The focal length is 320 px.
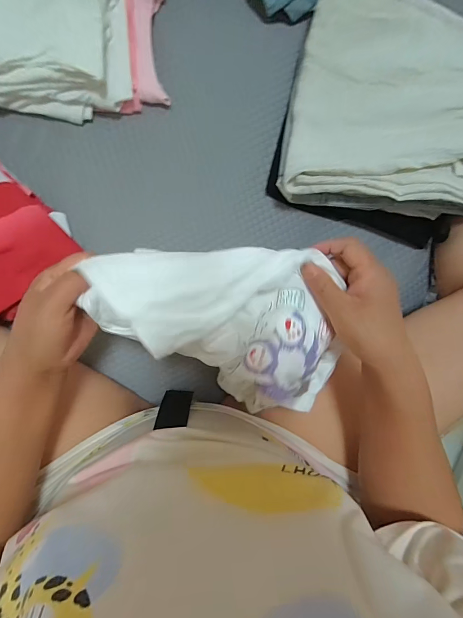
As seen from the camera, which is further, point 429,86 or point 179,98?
point 179,98

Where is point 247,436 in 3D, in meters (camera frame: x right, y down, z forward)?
(0.016, 0.131, 0.331)

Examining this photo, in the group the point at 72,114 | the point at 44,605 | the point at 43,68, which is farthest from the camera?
the point at 72,114

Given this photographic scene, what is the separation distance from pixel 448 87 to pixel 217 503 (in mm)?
522

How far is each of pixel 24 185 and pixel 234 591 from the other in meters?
0.48

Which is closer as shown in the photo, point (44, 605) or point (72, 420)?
point (44, 605)

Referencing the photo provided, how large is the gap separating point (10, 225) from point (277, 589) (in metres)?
0.44

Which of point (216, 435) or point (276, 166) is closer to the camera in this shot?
point (216, 435)

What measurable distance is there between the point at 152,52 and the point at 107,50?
67mm

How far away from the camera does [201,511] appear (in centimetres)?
22.8

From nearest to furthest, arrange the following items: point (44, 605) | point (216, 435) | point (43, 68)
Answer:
point (44, 605), point (216, 435), point (43, 68)

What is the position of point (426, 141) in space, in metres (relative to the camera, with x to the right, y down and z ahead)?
(0.239, -0.206, 0.398)

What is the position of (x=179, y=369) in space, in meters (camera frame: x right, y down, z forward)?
(-0.076, 0.087, 0.472)

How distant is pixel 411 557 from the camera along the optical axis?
25.3cm

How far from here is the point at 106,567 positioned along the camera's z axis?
0.19m

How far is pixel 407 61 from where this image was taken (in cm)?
39.8

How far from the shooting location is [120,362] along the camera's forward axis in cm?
46.1

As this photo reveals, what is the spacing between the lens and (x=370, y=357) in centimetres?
28.2

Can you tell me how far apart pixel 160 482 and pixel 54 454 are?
0.18 metres

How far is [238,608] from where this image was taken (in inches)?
6.74

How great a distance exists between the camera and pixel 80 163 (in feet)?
1.43

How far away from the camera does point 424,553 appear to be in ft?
0.83

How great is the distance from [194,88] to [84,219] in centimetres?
24.5
